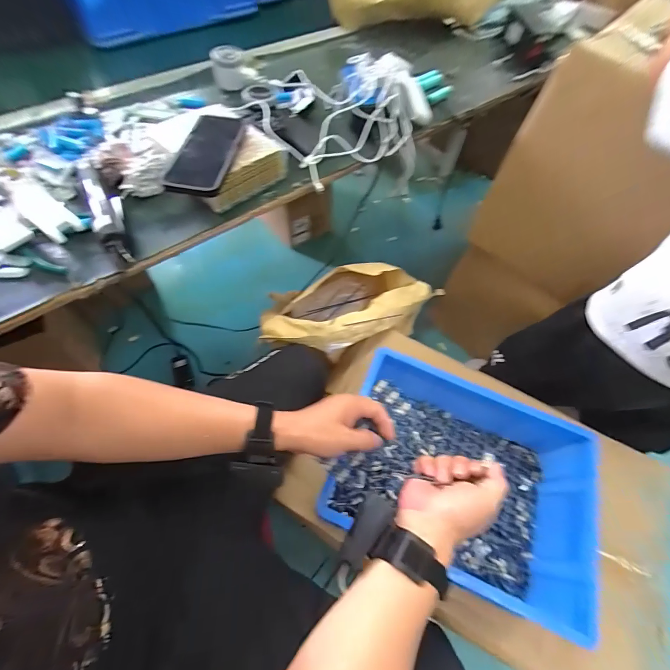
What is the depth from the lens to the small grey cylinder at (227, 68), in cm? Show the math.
Edge pixels: (228, 45), (228, 92)
Physical span across the view ≈ 9.6 cm
Apparent span = 92 - 45 = 47 px
Focal length ≈ 340 px
Distance = focal length × physical span / apparent span = 340 × 9.6 / 47 = 69.4 cm
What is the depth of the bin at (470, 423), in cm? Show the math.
Edge pixels: (326, 462), (598, 583)
Physical span across the view ≈ 51.8 cm
Apparent span = √((598 - 326)² + (583 - 462)²) = 298 px
Distance = focal length × physical span / apparent span = 340 × 51.8 / 298 = 59.1 cm
